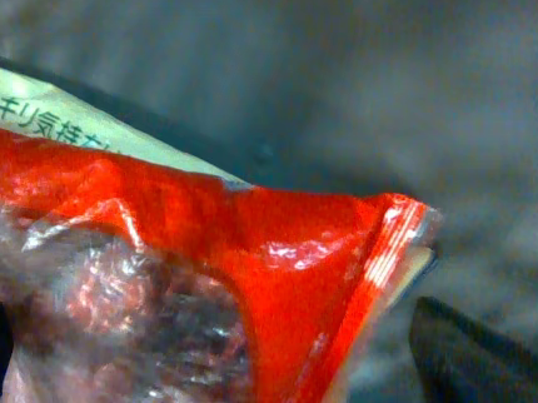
### Give the up/down error between the gripper's forward axis and the packet at (125, 248), measured in the wrist camera view. Give it in cm.
up: 1.7

### Determine the axial distance between the fingertips and the packet at (125, 248). Give it in cm. Number only.
0.6

### Which way should I jog the tool to line it up with the packet at (125, 248), left or right?
left

